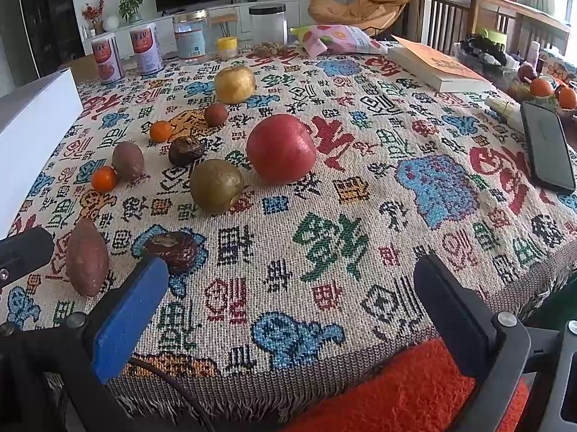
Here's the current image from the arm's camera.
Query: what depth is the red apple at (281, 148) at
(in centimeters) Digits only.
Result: 25.5
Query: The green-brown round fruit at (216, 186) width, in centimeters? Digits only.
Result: 4.8
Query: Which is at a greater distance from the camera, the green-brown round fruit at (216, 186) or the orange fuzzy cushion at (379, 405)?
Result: green-brown round fruit
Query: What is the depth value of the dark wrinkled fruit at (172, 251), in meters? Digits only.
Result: 0.202
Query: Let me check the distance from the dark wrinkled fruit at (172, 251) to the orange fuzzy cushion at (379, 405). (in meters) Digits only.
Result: 0.176
